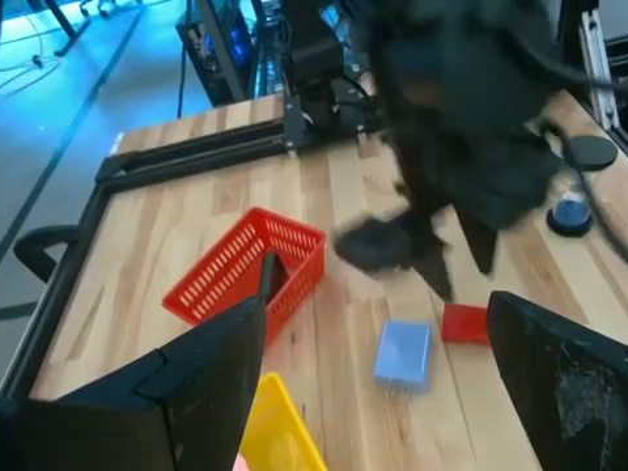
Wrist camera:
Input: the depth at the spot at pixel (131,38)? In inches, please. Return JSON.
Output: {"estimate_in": 154.6}
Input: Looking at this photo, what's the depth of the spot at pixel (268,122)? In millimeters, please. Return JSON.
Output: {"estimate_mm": 705}
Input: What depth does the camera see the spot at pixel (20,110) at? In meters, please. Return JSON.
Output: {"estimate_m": 3.387}
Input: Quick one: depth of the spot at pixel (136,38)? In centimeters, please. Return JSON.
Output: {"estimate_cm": 388.9}
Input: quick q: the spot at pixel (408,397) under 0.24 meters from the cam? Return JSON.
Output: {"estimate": false}
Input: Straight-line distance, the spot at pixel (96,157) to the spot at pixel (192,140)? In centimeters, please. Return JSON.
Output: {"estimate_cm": 221.1}
